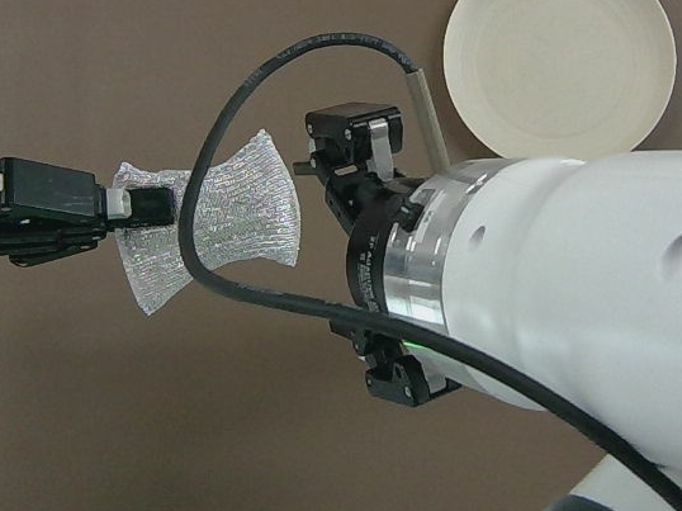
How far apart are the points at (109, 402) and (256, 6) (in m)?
0.404
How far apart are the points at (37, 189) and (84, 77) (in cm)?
43.2
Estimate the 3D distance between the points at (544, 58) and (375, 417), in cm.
37.9
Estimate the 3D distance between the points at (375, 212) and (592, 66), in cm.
52.4
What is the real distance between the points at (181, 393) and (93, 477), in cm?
10.8
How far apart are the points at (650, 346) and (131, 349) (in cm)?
72.8
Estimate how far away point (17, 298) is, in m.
0.839
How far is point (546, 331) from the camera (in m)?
0.236
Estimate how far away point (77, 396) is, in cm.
83.4
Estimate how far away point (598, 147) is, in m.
0.846
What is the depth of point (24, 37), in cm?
87.0
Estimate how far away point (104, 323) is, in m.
0.843
